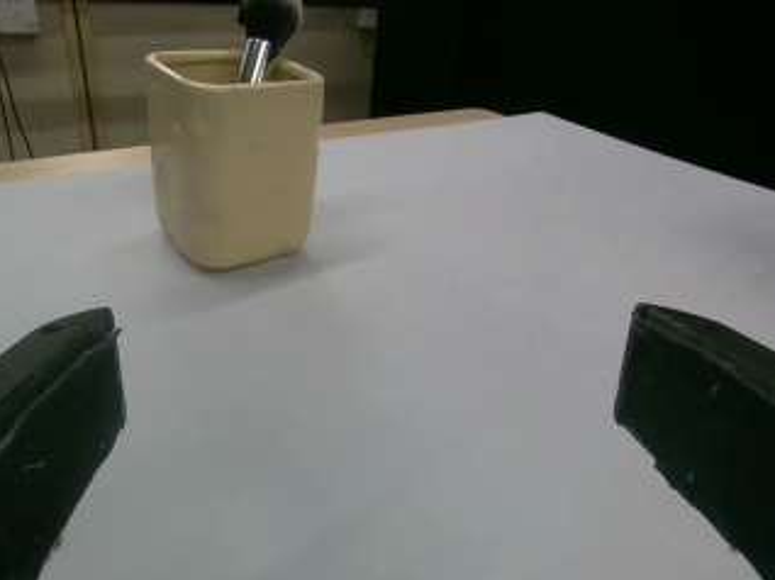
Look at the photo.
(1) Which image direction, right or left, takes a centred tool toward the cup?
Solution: Left.
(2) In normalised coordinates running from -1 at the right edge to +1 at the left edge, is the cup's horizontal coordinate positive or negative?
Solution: Positive.
